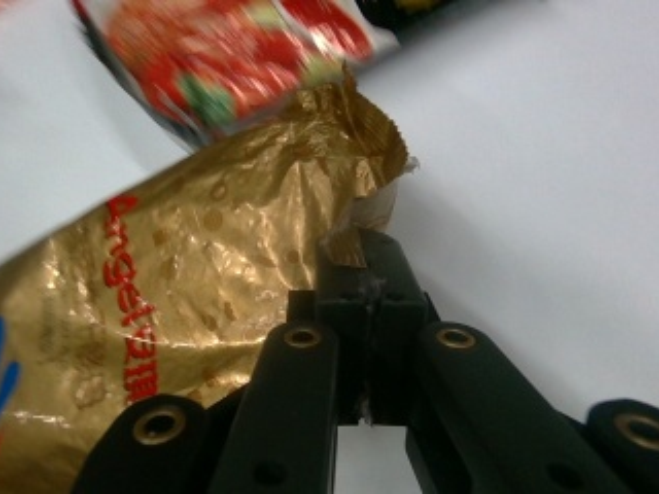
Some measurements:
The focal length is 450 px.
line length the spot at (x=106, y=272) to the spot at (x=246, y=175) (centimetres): 4.4
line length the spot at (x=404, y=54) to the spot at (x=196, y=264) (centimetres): 15.8
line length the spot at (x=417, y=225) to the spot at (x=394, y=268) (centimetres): 8.8
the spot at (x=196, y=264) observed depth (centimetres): 11.1
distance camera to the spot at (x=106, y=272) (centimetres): 11.2
